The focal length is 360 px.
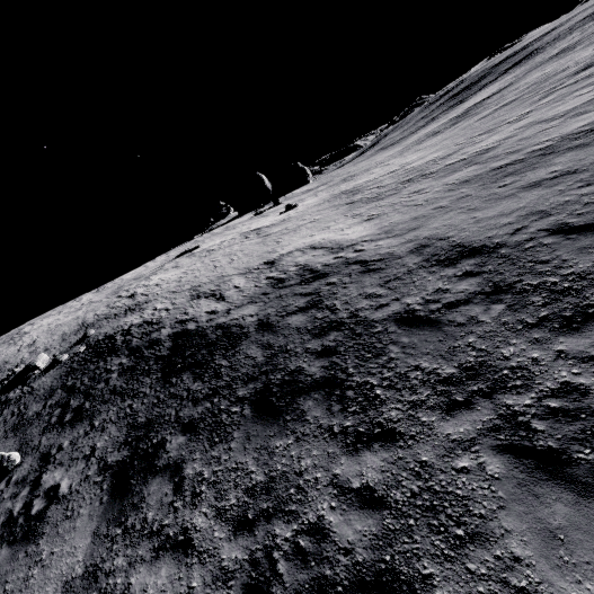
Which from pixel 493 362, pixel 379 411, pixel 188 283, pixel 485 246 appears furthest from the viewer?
pixel 188 283

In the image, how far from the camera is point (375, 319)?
30.6 feet

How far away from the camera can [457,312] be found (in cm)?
782

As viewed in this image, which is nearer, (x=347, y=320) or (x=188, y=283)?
(x=347, y=320)

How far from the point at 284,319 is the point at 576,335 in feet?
27.0

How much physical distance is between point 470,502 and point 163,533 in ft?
18.8

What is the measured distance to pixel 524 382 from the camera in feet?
18.2

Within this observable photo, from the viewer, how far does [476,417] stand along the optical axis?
553cm

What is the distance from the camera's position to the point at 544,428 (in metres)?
4.81

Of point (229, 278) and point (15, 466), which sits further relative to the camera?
point (229, 278)

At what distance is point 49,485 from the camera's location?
10.7 meters

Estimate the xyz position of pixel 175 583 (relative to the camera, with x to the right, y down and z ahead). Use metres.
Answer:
(-1.96, 4.62, 6.23)

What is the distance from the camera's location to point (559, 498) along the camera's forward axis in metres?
4.12

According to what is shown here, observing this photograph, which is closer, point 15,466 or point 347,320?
point 347,320

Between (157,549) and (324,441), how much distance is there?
363 centimetres

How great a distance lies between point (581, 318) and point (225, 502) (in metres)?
7.11

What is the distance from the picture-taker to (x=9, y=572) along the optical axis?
28.3 feet

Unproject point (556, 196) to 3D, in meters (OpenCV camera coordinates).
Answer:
(7.19, -2.79, 9.60)

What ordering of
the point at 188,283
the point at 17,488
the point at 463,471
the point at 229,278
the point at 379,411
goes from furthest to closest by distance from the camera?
the point at 188,283
the point at 229,278
the point at 17,488
the point at 379,411
the point at 463,471

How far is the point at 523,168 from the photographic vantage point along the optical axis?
12.7 meters

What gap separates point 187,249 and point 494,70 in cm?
6623

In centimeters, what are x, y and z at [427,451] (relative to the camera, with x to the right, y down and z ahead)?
(198, 231, 553)

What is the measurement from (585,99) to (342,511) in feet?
67.9
